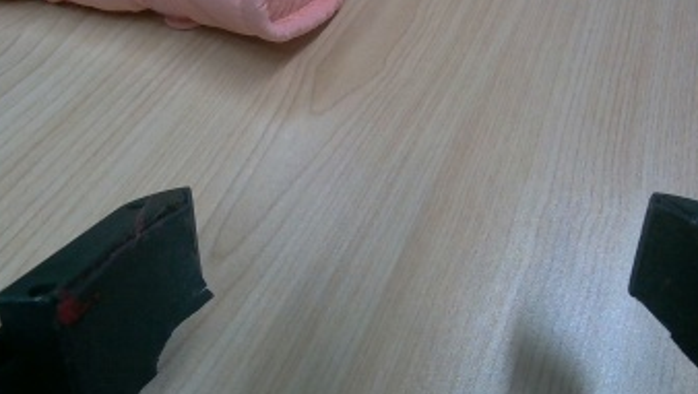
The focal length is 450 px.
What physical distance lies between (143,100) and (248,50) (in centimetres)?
4.3

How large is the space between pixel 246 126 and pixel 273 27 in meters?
0.036

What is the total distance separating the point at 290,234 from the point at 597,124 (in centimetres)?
10.9

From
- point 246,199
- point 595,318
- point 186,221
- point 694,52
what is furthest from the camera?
point 694,52

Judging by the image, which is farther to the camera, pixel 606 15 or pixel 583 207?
pixel 606 15

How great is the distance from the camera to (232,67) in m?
0.171

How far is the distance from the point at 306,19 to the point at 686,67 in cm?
14.4

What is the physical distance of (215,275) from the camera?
0.125 m

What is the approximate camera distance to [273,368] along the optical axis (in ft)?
0.363

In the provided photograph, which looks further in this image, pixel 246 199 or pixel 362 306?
pixel 246 199

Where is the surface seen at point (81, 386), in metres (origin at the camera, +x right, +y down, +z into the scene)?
(-0.035, 0.025, 0.060)

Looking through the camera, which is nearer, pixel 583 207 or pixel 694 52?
pixel 583 207

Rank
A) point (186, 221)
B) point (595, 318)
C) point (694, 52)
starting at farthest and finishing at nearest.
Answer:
point (694, 52) → point (595, 318) → point (186, 221)

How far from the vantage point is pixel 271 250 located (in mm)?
128

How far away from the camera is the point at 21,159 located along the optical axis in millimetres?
151

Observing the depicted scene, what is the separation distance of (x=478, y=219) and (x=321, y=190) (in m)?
0.048

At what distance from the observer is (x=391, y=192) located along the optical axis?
0.448ft

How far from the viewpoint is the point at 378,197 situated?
0.447 feet

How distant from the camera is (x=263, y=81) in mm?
166

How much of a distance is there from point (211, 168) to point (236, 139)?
0.043ft

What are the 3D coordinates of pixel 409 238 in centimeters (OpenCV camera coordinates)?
(1.8, 1.2, 12.8)

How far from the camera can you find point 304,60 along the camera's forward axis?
0.560 ft

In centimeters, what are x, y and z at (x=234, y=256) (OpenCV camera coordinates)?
(-3.2, 1.7, 12.8)
